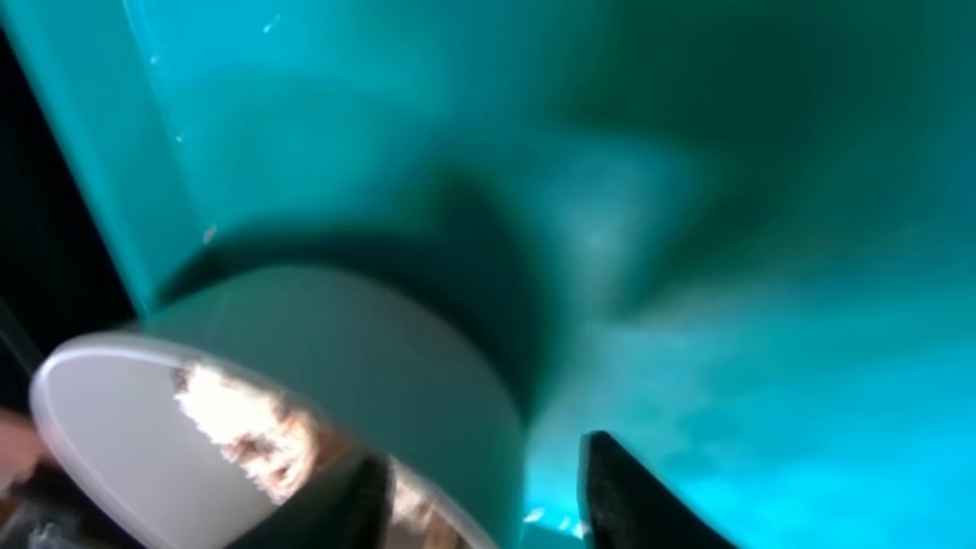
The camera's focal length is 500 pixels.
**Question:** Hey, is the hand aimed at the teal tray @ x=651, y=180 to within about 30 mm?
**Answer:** no

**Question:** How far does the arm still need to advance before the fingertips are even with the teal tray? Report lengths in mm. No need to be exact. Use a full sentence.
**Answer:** In the pointing direction, the distance still to close between the jaws and the teal tray is 17 mm.

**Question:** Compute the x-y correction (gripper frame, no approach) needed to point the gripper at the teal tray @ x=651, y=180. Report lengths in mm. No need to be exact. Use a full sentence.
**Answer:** In the end effector's frame, pointing the fingers straight at the teal tray @ x=651, y=180 calls for a shift of 30 mm to the right and 48 mm up.

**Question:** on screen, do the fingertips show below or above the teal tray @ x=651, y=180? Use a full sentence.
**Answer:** In the camera image, the fingertips are below the teal tray @ x=651, y=180.

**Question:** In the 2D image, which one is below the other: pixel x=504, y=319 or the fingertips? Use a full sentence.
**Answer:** In the 2D image, the fingertips are below pixel x=504, y=319.

